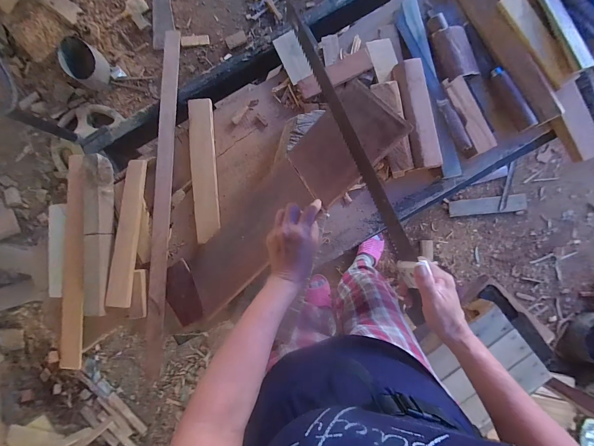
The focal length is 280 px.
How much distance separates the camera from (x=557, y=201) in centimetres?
122.1

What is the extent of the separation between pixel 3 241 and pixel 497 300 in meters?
2.04

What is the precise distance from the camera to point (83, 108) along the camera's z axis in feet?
4.42

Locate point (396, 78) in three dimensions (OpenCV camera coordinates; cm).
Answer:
(20.5, -29.8, 58.4)

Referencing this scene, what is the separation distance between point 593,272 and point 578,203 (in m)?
0.29

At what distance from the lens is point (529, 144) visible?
58.7cm

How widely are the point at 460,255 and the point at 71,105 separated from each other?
75.85 inches

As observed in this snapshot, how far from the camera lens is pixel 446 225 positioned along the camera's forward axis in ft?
4.07

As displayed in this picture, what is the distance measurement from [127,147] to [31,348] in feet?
4.72

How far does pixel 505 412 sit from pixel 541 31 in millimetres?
660

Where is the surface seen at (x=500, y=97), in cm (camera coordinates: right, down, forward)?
(41.3, -25.5, 57.4)

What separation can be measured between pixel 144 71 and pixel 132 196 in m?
1.10

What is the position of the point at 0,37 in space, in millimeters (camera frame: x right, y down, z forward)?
(-1370, -856, 1307)

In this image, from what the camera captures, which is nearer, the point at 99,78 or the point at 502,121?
the point at 502,121

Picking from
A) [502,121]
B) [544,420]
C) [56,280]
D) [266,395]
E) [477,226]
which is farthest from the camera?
[477,226]

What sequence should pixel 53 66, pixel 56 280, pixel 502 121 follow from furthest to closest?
1. pixel 53 66
2. pixel 56 280
3. pixel 502 121

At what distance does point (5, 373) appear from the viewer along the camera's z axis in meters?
1.44

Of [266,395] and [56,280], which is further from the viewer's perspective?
[56,280]

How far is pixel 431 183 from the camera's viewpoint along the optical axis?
0.59m

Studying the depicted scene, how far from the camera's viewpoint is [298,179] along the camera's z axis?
1.649 feet

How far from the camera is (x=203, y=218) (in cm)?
61.9

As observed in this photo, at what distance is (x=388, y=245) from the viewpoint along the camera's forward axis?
1.23 metres
